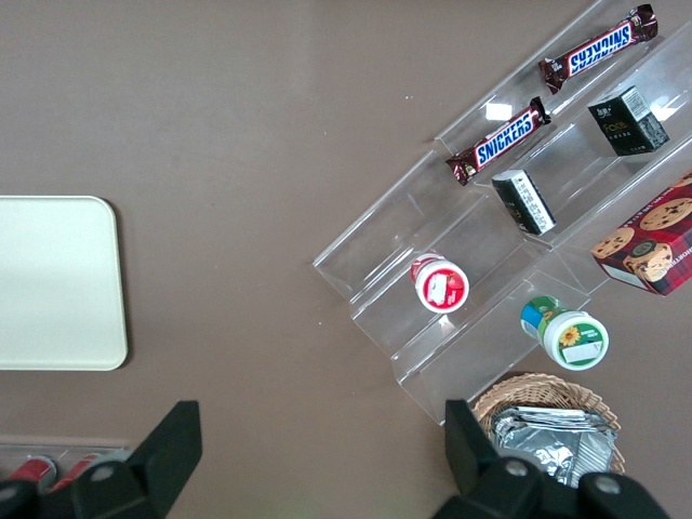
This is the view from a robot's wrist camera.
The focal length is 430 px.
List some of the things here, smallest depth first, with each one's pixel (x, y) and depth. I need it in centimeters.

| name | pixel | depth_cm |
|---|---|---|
| green white jar | [576, 341] | 37.2 |
| red white jar | [440, 284] | 40.8 |
| small black box | [518, 193] | 43.2 |
| snickers candy bar | [465, 164] | 51.4 |
| clear plastic container | [589, 190] | 58.4 |
| wicker basket | [545, 390] | 61.1 |

